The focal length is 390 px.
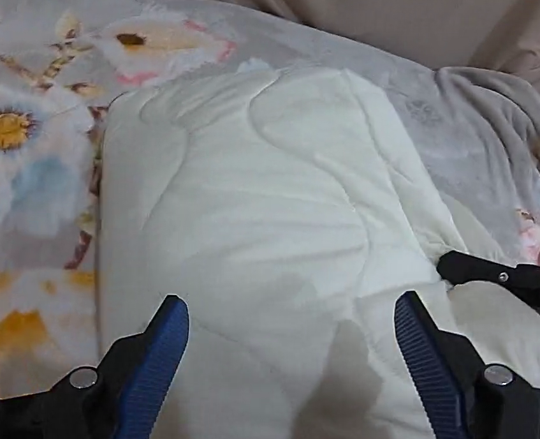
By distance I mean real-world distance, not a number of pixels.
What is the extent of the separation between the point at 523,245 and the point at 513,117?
253mm

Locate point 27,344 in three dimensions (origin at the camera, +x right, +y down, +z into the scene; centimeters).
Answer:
(-15.0, 7.8, 20.2)

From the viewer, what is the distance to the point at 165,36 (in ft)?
1.410

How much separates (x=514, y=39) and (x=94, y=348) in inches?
30.49

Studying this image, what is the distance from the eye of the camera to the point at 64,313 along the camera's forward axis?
226 mm

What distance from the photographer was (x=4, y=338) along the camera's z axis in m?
0.197

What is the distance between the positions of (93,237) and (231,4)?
0.424m

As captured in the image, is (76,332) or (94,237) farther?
(94,237)

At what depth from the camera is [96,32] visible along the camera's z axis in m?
0.410

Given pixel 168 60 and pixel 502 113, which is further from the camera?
pixel 502 113

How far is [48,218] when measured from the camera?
266 millimetres

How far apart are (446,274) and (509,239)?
1.250 ft

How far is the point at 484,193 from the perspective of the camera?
528 mm

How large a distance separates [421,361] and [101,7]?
1.824 feet

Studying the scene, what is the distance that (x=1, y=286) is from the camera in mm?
217

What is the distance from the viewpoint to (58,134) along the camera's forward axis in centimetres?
32.0

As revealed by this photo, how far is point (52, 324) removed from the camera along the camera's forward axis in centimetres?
21.8

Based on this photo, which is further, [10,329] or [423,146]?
[423,146]

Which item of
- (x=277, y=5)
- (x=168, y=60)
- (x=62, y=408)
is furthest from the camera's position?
(x=277, y=5)

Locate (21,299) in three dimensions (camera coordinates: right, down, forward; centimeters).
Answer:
(-16.3, 5.4, 21.9)

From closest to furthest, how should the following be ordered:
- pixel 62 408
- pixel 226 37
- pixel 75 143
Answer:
pixel 62 408 → pixel 75 143 → pixel 226 37

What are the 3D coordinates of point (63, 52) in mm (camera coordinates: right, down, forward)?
(-237, -184, 374)

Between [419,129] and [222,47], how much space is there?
12.18 inches
